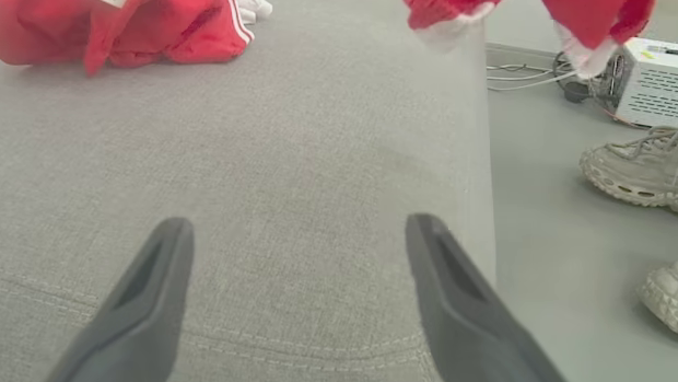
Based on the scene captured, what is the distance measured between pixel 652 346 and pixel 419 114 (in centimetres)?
52.2

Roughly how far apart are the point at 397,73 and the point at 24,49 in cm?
30.1

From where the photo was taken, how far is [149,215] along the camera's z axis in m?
0.294

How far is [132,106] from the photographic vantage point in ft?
1.246

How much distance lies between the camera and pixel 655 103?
1.237 meters

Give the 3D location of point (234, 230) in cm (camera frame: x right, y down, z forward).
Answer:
(-5.6, 2.1, 29.1)

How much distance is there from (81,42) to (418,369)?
33.5 cm

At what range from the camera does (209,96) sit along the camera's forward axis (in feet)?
1.311

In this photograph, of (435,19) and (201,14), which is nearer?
(435,19)

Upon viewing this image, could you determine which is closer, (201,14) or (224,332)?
(224,332)

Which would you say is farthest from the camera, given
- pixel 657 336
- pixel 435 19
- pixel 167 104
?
pixel 657 336

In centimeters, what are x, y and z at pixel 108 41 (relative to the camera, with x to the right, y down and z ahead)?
(-17.1, -11.2, 39.0)

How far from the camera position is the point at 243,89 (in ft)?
1.356

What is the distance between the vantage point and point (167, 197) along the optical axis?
306 millimetres

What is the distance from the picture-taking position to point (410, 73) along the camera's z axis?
48.6 centimetres

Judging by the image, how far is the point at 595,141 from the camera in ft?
4.001

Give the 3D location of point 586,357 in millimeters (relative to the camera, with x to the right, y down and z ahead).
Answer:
(316, 212, 691)

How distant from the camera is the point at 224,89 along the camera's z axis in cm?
41.1

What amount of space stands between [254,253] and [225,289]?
25 mm

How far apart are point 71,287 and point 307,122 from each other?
19.2cm

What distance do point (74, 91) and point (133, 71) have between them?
0.169 feet

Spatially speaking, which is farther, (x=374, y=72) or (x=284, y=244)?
(x=374, y=72)

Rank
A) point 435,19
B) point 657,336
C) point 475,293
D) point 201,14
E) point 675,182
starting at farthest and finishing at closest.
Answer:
point 675,182 → point 657,336 → point 201,14 → point 435,19 → point 475,293
